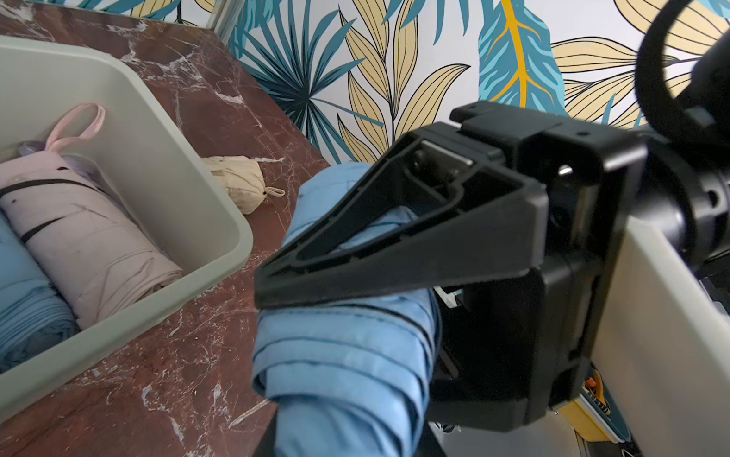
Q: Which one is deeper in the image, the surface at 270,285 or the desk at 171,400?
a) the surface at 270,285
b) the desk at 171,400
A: b
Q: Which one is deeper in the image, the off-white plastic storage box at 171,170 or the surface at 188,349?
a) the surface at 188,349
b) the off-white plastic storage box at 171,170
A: a
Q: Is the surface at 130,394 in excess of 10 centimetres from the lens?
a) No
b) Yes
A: b
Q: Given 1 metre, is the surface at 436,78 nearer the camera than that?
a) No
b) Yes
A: b
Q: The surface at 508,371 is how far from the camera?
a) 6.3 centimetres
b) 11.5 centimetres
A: b
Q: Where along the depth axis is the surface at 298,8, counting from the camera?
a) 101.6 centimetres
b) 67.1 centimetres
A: b
